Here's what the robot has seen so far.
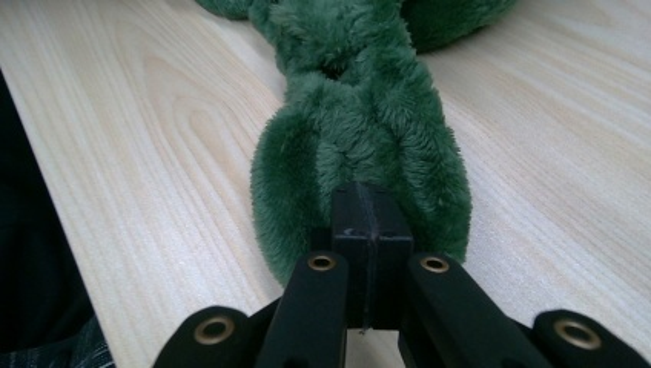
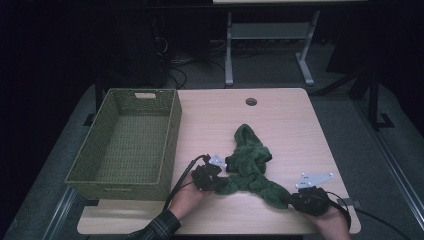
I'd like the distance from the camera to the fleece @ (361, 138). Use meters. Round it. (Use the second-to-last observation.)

0.10m

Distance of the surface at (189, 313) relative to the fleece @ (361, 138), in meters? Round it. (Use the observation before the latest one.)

0.09m

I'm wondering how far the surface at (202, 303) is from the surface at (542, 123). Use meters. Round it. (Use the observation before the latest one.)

0.15m

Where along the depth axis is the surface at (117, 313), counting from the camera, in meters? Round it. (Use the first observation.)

0.12m

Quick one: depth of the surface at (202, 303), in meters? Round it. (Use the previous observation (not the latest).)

0.12m

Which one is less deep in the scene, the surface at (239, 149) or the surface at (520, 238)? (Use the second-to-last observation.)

the surface at (520, 238)

